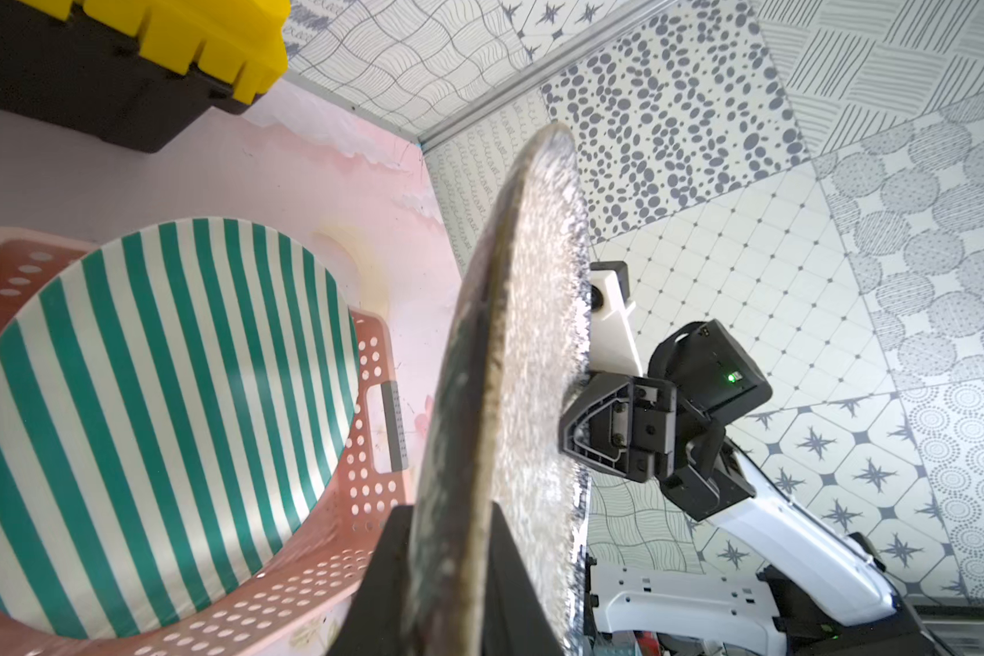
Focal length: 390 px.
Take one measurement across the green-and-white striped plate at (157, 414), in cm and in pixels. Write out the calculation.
Real size ≈ 23.9 cm
Opposite edges: (27, 303), (275, 551)
Apparent size = √((275 − 27)² + (551 − 303)²) = 351 px
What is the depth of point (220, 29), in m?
0.231
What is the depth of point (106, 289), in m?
0.212
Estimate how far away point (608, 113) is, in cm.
74.3
